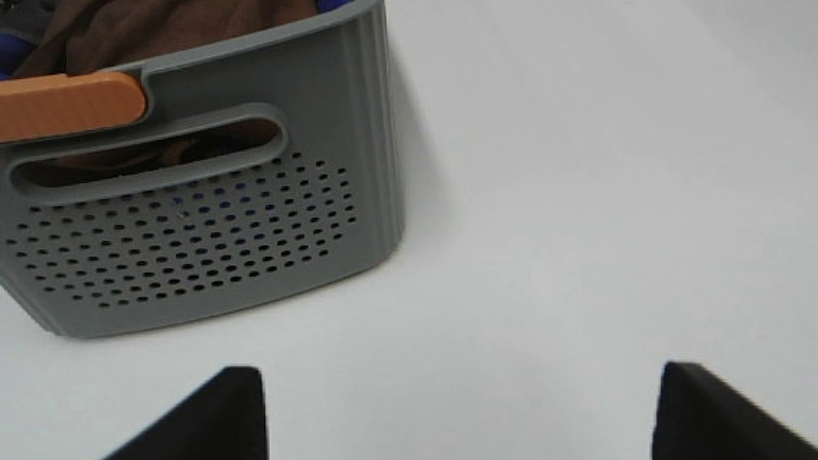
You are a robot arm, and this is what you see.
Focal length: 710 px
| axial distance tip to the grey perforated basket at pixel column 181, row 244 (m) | 0.252 |
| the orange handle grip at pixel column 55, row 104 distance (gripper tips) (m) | 0.251 |
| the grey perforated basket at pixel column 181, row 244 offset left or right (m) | 0.144 to the left |
